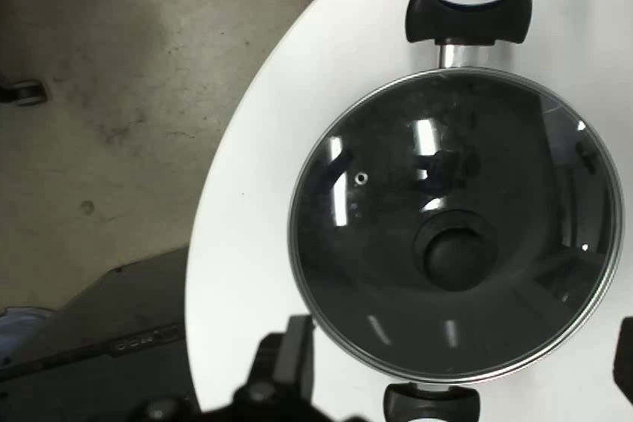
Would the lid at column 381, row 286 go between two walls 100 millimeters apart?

No

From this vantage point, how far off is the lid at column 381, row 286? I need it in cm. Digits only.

44.5

